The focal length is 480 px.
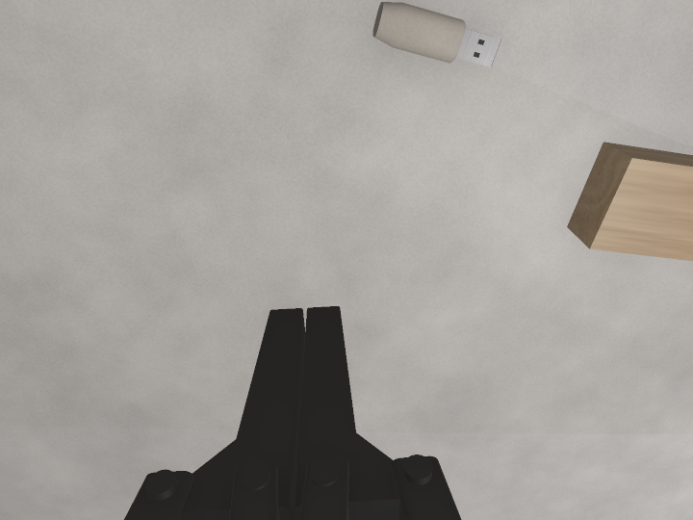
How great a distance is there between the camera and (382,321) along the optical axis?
7.96 inches

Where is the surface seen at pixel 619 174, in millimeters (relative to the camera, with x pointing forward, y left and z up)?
(158, -90, 28)

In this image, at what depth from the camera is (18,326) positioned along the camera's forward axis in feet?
0.631

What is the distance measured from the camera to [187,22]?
0.141m

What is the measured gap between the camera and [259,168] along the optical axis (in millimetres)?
165

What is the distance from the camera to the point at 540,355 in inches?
8.58

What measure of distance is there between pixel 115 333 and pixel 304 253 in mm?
87

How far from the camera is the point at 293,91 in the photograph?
0.153 metres

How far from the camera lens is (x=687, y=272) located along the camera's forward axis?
0.199 m

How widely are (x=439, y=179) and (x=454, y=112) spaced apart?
0.078 feet

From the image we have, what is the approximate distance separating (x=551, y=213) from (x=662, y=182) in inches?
1.43

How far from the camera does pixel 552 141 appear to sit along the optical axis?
6.57 inches

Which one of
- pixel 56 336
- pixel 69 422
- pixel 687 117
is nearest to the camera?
pixel 687 117

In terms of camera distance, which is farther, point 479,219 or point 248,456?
point 479,219

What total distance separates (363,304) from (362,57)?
95 millimetres

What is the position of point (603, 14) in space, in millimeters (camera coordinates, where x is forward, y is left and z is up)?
(147, -79, 75)

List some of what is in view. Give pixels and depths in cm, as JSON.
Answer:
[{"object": "block", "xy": [637, 203], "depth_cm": 16.1}, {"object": "plug", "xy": [432, 35], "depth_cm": 13.6}]

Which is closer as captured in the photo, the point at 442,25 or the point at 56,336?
the point at 442,25
